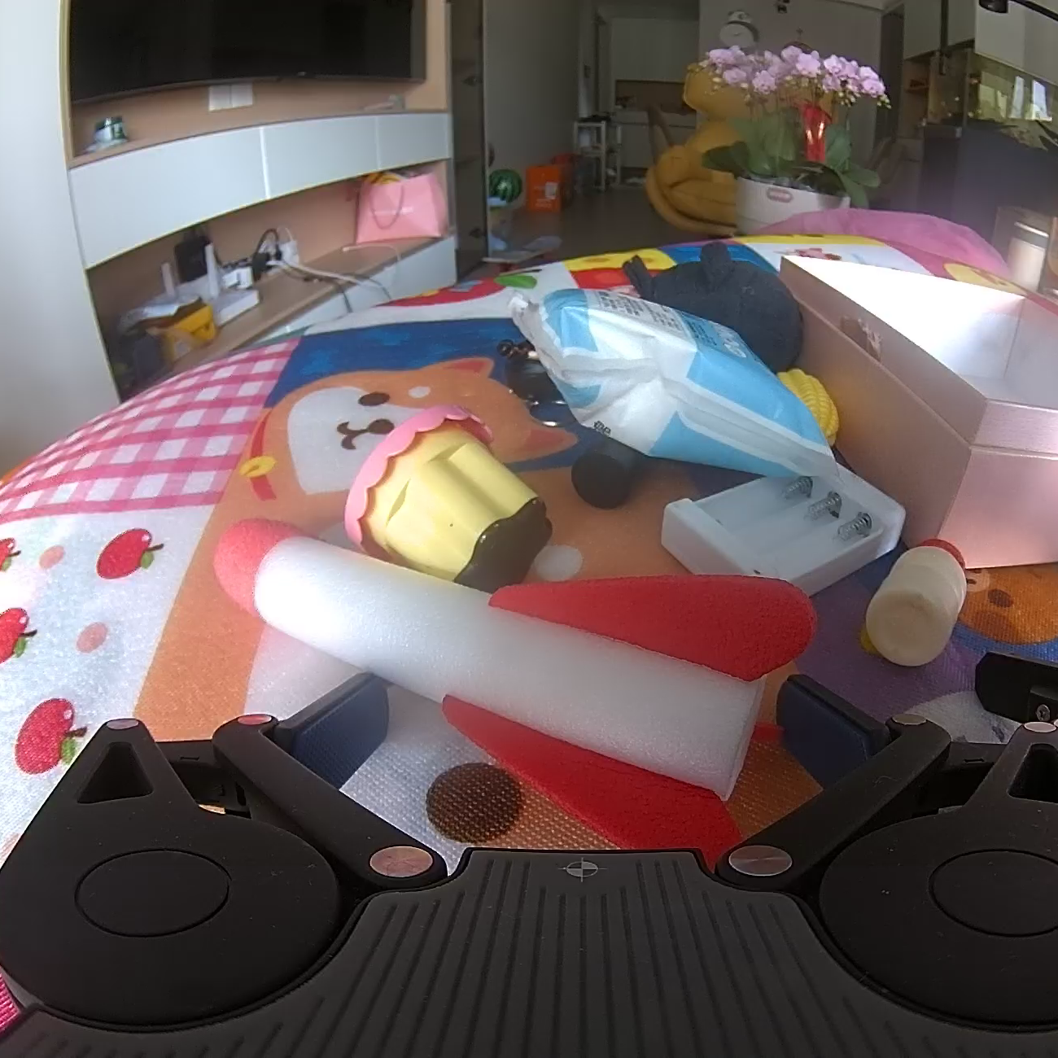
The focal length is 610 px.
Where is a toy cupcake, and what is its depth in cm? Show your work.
Pixel: (436, 497)
Endpoints: (366, 462), (550, 536)
Size in the image = √((550 - 366)² + (536 - 462)²) = 198 px
True size ≈ 5.7 cm
Distance = focal length × true size / size in the image = 610 × 5.7 / 198 = 17.6 cm
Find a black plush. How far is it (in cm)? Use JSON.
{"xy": [729, 298], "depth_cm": 25.7}
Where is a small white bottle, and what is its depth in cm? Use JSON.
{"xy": [916, 603], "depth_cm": 15.0}
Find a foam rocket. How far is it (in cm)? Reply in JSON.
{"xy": [497, 644], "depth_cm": 12.1}
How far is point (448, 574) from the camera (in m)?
0.16
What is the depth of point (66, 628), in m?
0.16
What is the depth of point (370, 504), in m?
0.16
